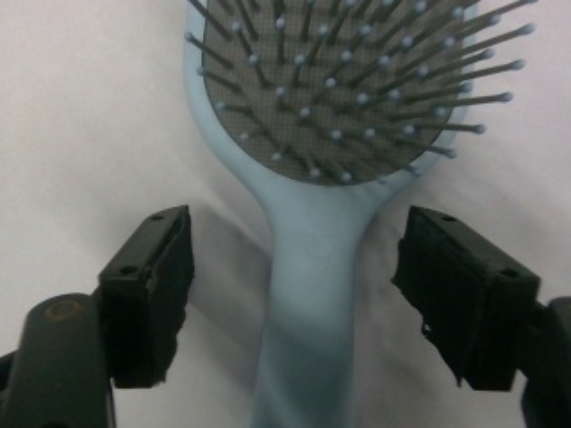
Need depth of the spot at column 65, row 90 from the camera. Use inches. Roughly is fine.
Its depth is about 4 inches.
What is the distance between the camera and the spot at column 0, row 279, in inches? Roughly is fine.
Approximately 4 inches.
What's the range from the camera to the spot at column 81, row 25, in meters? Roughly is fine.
Around 0.10 meters.
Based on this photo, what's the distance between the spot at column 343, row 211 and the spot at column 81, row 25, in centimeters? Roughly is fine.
I'd say 9 centimeters.
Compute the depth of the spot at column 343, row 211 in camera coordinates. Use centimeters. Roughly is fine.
9 centimeters.
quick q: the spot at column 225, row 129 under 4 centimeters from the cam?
No.
